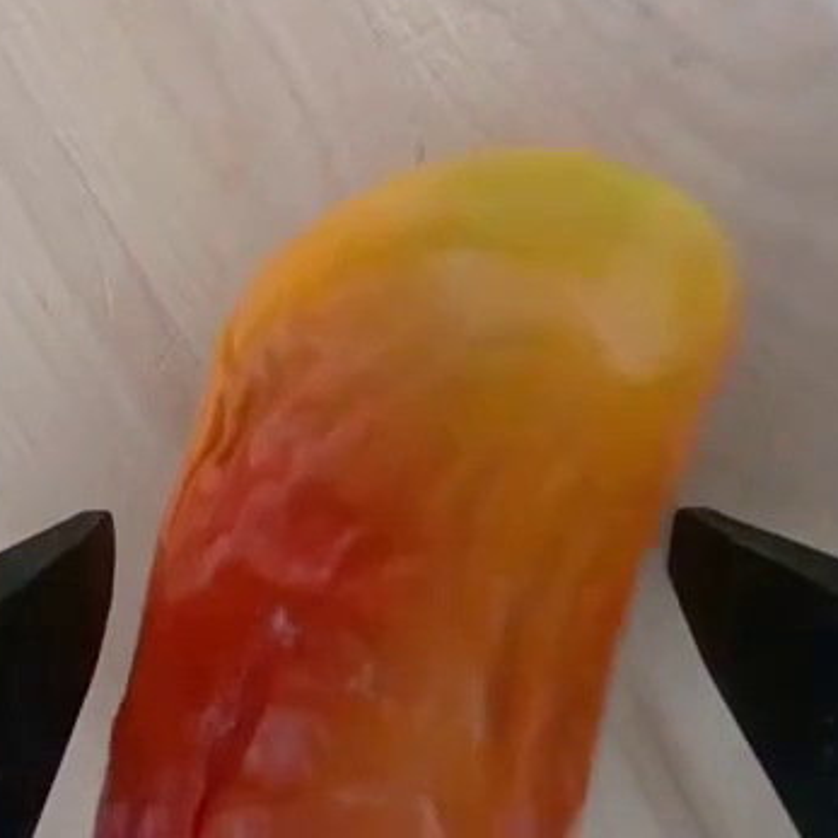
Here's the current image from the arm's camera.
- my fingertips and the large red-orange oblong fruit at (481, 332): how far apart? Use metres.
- ~0.047 m
